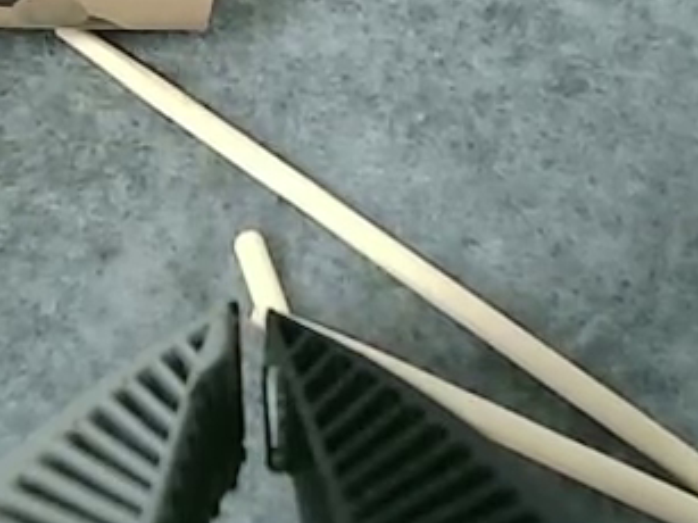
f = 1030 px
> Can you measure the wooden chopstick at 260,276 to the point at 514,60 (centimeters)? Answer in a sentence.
A straight line from the wooden chopstick at 260,276 to the point at 514,60 would be 5.9 cm long.
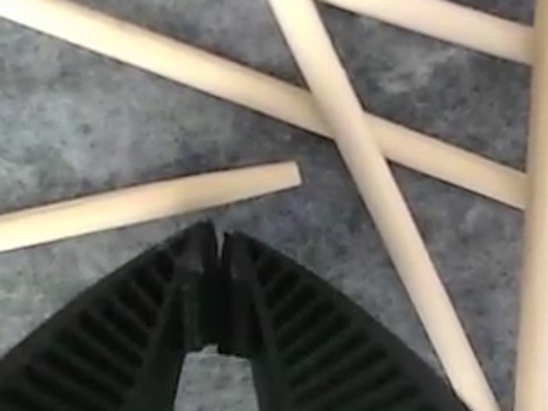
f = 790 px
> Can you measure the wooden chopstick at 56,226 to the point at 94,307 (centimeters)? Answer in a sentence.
A straight line from the wooden chopstick at 56,226 to the point at 94,307 would be 2.9 cm long.
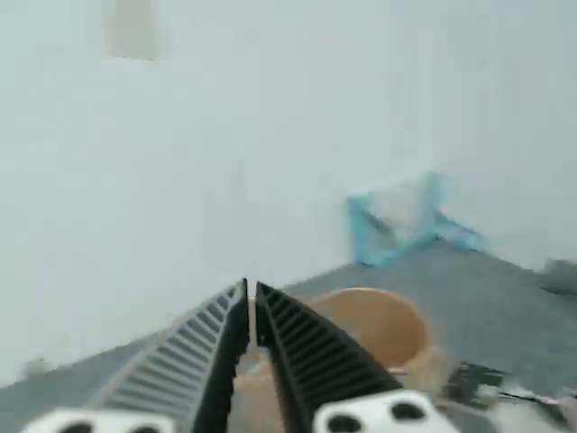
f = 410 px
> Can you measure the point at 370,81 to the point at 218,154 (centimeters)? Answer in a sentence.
A straight line from the point at 370,81 to the point at 218,154 would be 24.6 cm long.
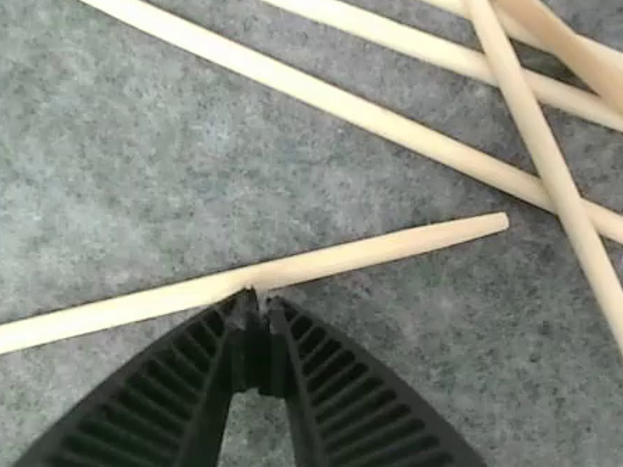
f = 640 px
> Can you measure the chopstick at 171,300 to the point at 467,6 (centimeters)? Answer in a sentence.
A straight line from the chopstick at 171,300 to the point at 467,6 would be 9.4 cm long.
